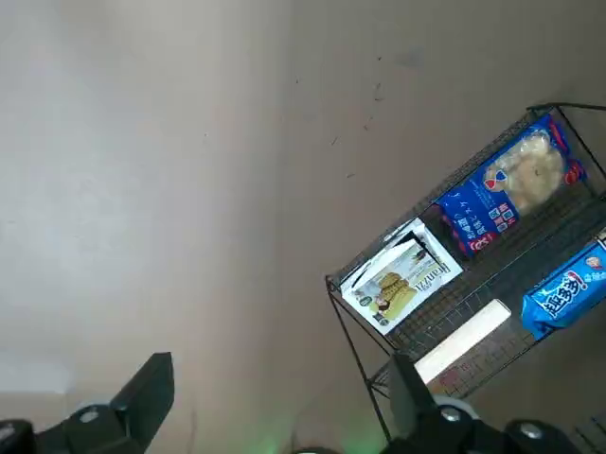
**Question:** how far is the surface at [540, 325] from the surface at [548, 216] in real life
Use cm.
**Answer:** 24 cm.

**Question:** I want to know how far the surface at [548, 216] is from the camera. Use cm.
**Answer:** 56 cm.

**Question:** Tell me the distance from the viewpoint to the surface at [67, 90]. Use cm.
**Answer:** 53 cm.

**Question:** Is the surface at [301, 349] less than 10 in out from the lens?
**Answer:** No.

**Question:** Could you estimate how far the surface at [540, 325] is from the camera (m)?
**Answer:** 0.39 m.

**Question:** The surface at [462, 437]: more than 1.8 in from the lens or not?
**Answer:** Yes.

